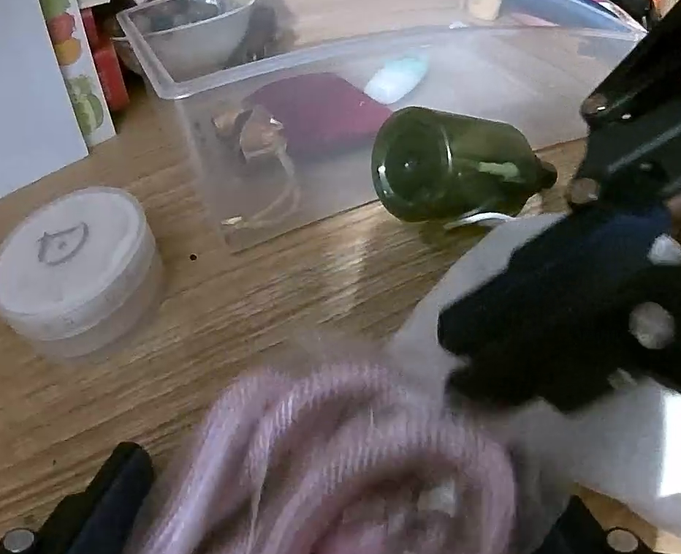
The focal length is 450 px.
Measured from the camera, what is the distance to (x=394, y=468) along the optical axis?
0.308ft

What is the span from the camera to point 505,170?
6.07 inches

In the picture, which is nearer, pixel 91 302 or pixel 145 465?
pixel 145 465

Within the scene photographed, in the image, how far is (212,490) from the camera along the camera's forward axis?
0.091 metres

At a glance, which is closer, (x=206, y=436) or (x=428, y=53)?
(x=206, y=436)

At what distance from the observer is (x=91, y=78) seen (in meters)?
0.212

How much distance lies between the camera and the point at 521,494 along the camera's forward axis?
8.6 centimetres

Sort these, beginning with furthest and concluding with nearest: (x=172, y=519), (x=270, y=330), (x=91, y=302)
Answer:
(x=270, y=330) → (x=91, y=302) → (x=172, y=519)

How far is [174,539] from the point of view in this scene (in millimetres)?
83

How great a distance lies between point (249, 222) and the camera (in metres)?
0.163

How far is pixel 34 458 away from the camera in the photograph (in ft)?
0.362

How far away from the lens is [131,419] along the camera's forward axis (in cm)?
12.2

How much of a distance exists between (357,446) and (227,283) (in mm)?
86

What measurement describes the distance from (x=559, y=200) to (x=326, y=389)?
0.507 feet

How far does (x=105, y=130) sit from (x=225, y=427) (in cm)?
21.8

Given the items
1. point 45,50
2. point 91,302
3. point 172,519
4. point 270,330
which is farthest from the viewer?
point 45,50

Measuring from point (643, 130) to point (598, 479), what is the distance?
8.5 cm

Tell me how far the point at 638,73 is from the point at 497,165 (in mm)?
68

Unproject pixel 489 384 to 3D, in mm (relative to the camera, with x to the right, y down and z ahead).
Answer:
(30, 21, 83)

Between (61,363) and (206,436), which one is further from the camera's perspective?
(61,363)

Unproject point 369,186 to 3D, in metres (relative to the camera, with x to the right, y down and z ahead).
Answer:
(0.012, -0.037, 0.182)

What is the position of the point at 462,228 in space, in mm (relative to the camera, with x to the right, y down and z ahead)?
(50, -20, 179)

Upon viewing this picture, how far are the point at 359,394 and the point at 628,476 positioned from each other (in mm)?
75
